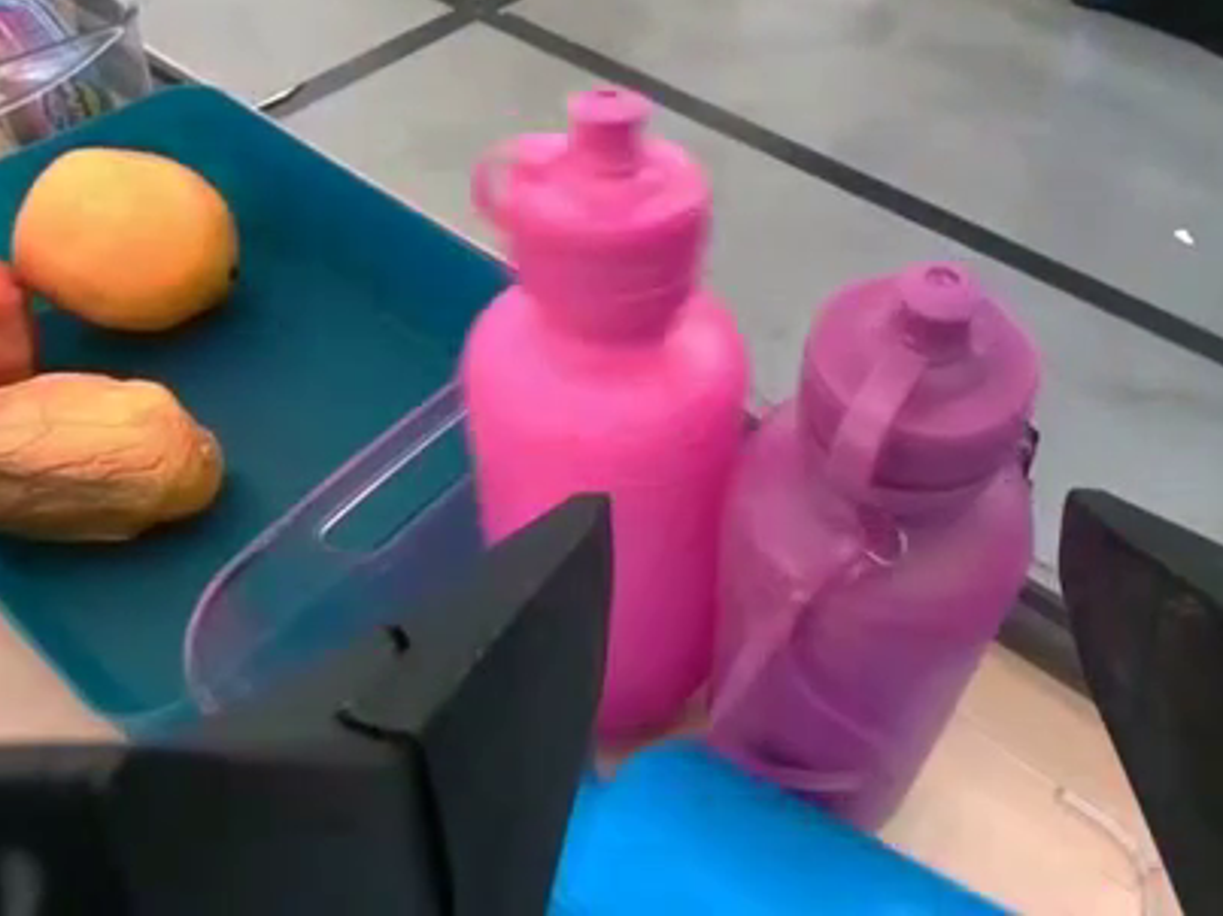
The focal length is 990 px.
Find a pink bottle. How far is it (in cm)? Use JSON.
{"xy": [602, 344], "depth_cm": 20.9}
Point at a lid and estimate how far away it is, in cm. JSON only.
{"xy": [921, 356], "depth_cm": 17.9}
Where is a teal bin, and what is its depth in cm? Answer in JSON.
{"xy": [298, 368], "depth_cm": 40.5}
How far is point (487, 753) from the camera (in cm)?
6.8
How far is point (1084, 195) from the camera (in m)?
1.973
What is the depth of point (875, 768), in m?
0.242
